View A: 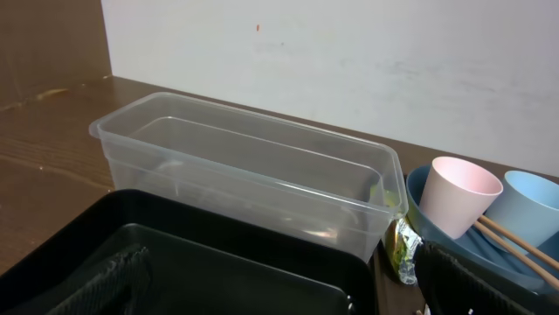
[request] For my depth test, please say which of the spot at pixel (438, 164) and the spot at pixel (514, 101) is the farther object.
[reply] the spot at pixel (514, 101)
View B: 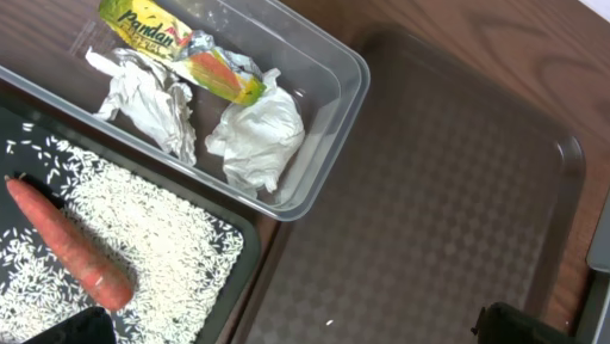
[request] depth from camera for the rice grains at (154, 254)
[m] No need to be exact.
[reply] 0.32 m
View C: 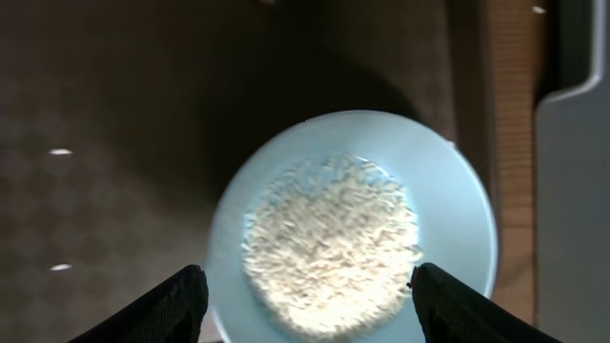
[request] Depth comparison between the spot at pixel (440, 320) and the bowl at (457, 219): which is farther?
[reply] the bowl at (457, 219)
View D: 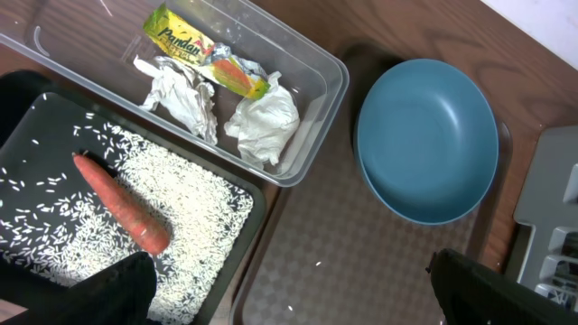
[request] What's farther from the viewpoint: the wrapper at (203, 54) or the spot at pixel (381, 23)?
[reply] the spot at pixel (381, 23)
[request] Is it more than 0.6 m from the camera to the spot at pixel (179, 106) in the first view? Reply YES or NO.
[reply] NO
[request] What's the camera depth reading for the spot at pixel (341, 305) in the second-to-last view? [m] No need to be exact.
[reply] 0.16 m
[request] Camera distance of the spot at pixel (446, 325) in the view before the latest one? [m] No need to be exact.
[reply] 0.07 m
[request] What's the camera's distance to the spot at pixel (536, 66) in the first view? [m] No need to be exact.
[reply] 0.49 m
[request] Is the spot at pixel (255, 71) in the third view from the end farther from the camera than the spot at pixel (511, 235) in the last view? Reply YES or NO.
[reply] NO
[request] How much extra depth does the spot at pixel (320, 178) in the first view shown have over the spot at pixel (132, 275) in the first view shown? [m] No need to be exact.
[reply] 0.27 m
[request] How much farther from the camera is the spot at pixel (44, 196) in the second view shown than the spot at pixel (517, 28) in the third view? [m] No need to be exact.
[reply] 0.11 m
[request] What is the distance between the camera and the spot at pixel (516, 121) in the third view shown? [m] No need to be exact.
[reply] 0.19 m
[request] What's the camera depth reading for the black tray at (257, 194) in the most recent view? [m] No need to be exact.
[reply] 0.35 m
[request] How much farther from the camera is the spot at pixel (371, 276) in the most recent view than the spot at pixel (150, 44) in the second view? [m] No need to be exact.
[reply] 0.07 m
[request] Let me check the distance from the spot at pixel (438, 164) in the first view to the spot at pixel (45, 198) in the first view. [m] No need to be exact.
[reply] 0.47 m
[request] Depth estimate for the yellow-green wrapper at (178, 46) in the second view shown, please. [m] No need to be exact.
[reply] 0.31 m
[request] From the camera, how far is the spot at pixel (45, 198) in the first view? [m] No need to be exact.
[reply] 0.32 m
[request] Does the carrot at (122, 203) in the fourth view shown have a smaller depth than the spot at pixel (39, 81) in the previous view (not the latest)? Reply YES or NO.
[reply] NO
